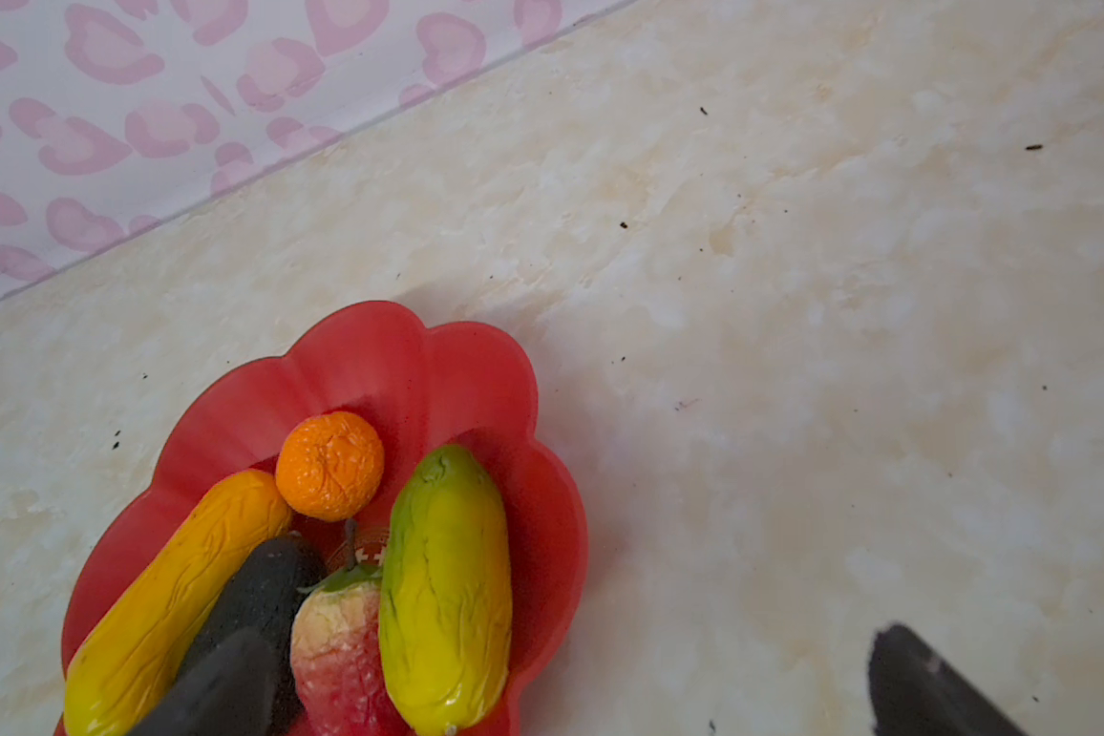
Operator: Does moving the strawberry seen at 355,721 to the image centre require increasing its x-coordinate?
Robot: Yes.
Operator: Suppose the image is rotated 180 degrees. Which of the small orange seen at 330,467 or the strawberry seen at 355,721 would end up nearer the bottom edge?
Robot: The small orange.
